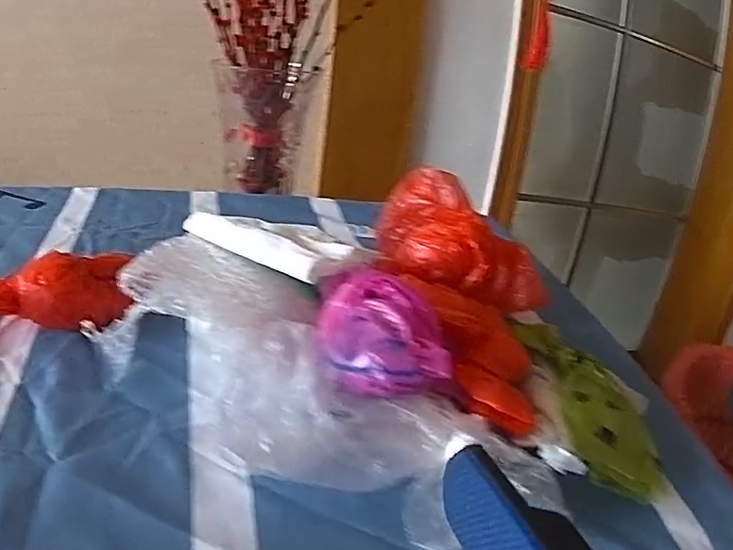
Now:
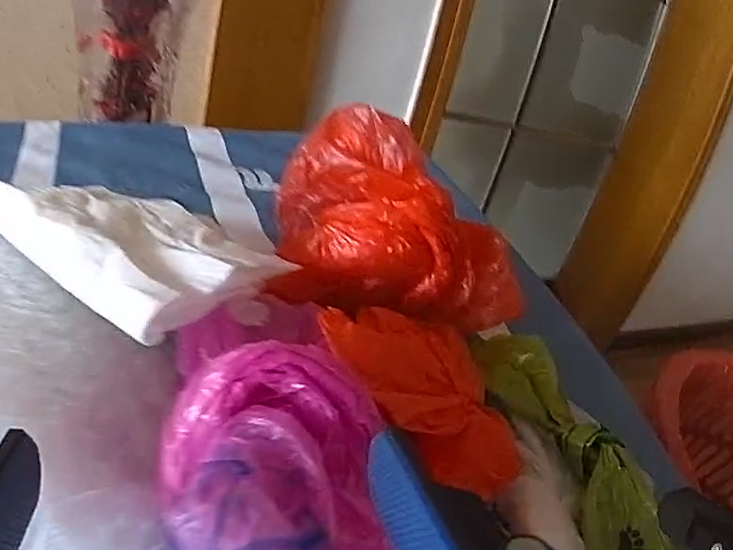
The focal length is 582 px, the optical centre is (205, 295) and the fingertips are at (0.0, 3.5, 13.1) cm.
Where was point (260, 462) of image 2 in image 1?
[372, 317]
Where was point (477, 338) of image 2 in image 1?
[511, 317]
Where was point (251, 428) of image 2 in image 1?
[367, 305]
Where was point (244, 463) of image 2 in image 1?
[362, 317]
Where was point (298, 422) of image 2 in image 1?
[393, 306]
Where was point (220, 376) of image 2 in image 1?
[349, 286]
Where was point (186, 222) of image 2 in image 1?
[322, 236]
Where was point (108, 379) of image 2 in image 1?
[281, 302]
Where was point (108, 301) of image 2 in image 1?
[283, 262]
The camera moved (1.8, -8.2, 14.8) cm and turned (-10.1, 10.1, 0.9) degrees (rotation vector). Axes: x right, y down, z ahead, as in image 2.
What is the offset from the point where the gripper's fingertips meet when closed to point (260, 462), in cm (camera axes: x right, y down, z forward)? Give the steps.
In image 1: (372, 317)
Lens distortion: small
Corrected for the turn = (372, 317) rotated by (10.1, -10.1, -0.9) degrees = (266, 213)
Disparity in y = 213 − 462 = -249 px
Pixels from centre = 213 − 295 = -82 px
Depth = (focal length × move down − pixels from centre × move ahead) ÷ disparity = (582 × (-8.2) − (-82) × 14.8) ÷ (-249) = (-4772.4 − (-1213.6)) ÷ (-249) = -3558.8 ÷ (-249) = 14.3 cm
Right of the camera = (x − centre x) × depth ÷ focal length = (260 − 205) × 14.3 ÷ 582 = 1.4 cm
Down from the camera = (y − centre y) × depth ÷ focal length = (462 − 295) × 14.3 ÷ 582 = 4.1 cm
Offset = (right, down, depth) − fingertips = (1.4, 4.1, 14.3) − (0.0, 3.5, 13.1) = (1.4, 0.6, 1.2) cm
Would closing now pinch that exact spot? maybe
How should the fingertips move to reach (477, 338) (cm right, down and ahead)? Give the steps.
In image 1: (511, 317)
Lens distortion: large, but it has little effect on this depth
Corrected for the turn = (511, 317) rotated by (10.1, -10.1, -0.9) degrees = (391, 212)
Disparity in y = 212 − 338 = -126 px
Pixels from centre = 212 − 295 = -83 px
Depth = (focal length × move down − pixels from centre × move ahead) ÷ disparity = (582 × (-8.2) − (-83) × 14.8) ÷ (-126) = (-4772.4 − (-1228.4)) ÷ (-126) = -3544 ÷ (-126) = 28.1 cm
Right of the camera ≈ 14.2 cm
Down from the camera ≈ 2.3 cm
Offset = (right, down, depth) − fingertips = (14.2, 2.3, 28.1) − (0.0, 3.5, 13.1) = (14.2, -1.2, 15.0) cm
Would closing now pinch that exact spot? no
